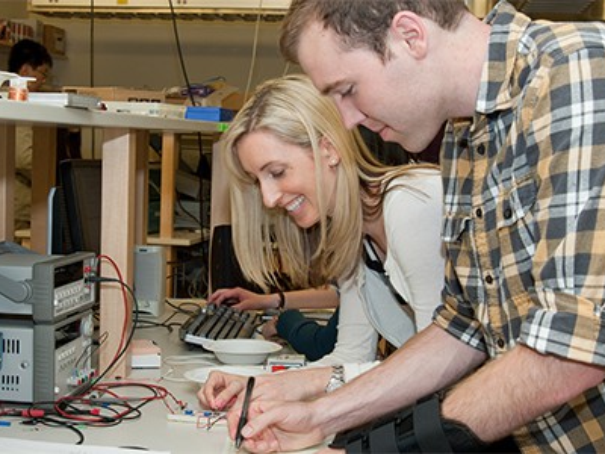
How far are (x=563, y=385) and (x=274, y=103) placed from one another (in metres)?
1.07

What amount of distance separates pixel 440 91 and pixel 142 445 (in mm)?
723

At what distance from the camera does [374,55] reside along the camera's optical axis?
122cm

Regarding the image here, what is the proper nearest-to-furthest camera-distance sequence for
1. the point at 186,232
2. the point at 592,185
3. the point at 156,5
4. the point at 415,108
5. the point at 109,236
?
the point at 592,185 → the point at 415,108 → the point at 109,236 → the point at 186,232 → the point at 156,5

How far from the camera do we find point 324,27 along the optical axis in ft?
4.06

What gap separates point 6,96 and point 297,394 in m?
0.70

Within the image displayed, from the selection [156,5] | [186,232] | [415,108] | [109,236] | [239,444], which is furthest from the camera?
[156,5]

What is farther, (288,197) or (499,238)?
(288,197)

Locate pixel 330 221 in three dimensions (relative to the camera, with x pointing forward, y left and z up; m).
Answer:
(2.05, -0.06, 0.01)

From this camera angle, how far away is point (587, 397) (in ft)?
4.08

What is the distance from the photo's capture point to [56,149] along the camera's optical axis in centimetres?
358

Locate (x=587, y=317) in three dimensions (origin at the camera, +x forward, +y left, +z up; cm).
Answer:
(103, -29, -9)

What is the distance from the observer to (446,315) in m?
1.53

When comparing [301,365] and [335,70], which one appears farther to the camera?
[301,365]

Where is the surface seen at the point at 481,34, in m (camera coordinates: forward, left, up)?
(1.21, -0.21, 0.23)

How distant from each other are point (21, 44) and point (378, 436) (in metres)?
5.01

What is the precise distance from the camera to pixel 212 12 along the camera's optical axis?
5.40m

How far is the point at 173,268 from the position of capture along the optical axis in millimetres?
3682

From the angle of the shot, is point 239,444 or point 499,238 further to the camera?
point 239,444

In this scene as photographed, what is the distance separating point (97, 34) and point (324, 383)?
6019 millimetres

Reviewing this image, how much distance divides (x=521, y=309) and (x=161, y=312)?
1.72m

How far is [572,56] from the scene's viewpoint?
1078 mm

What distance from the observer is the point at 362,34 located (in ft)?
3.95
